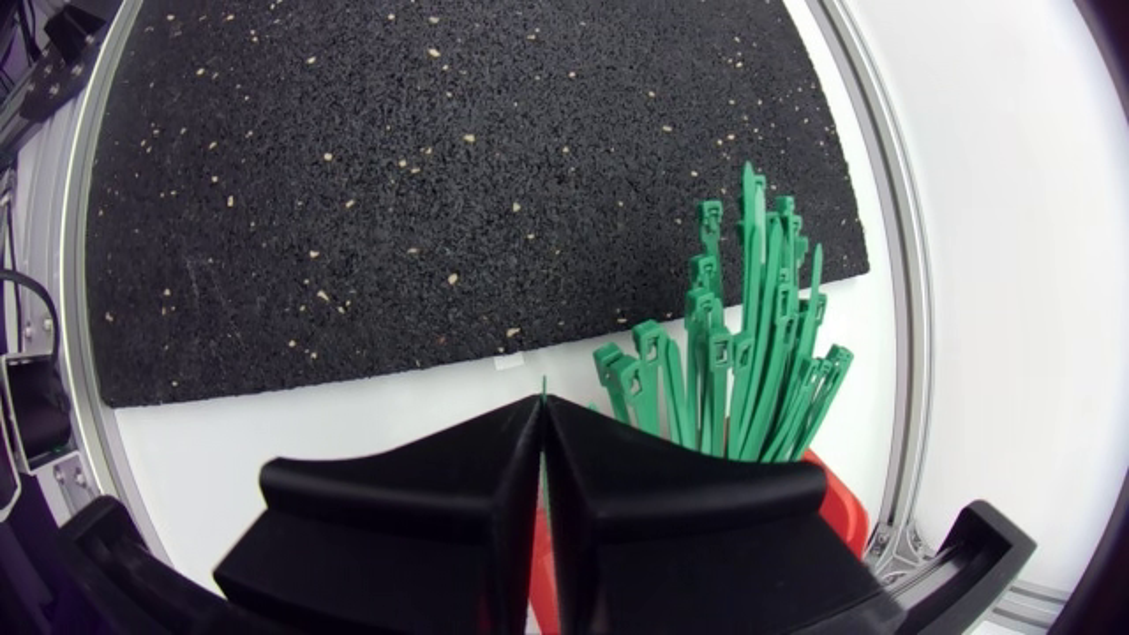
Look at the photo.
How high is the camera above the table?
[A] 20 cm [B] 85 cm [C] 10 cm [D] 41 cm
[A]
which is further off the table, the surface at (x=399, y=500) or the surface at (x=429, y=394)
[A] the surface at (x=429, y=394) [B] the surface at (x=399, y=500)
[B]
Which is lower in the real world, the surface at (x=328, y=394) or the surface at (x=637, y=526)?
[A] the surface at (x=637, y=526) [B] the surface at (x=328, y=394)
[B]
